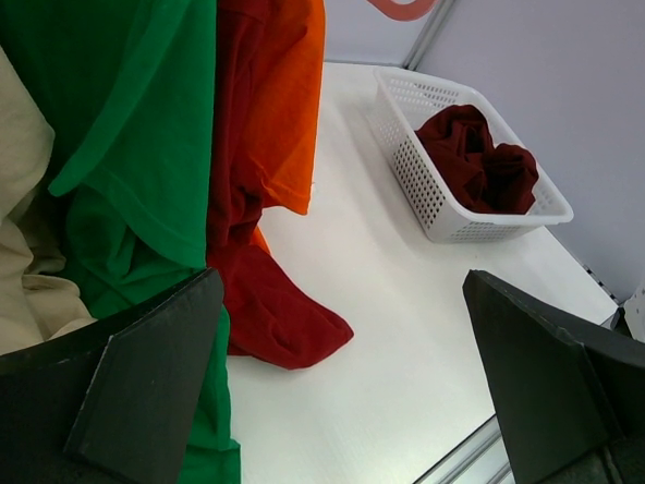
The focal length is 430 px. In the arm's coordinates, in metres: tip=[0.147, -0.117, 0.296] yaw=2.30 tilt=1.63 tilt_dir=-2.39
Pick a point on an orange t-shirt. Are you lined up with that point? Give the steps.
Orange t-shirt: pixel (279, 134)
Spot straight below the gripper: (210, 473)
Offset right in the picture ≈ -0.024 m (measured in the arm's xy plane; from this camera angle, the point appears right of the landing spot)
Offset up in the picture ≈ 0.182 m
Picture right, in the arm's axes = (cos(yaw), sin(yaw)) = (cos(2.30), sin(2.30)) = (-0.666, 0.746)
Picture up, in the arm's axes = (-sin(yaw), cos(yaw)) = (-0.746, -0.666)
Move = offset right * picture right + offset up * picture up = -0.024 * (-0.666, 0.746) + 0.182 * (-0.746, -0.666) = (-0.120, -0.139) m
New position = tip + move = (0.147, -0.117) + (-0.120, -0.139) = (0.027, -0.256) m
Distance to move = sqrt((-0.120)^2 + (-0.139)^2) = 0.184 m
Lined up (within 0.02 m)? 0.184 >= 0.02, so no
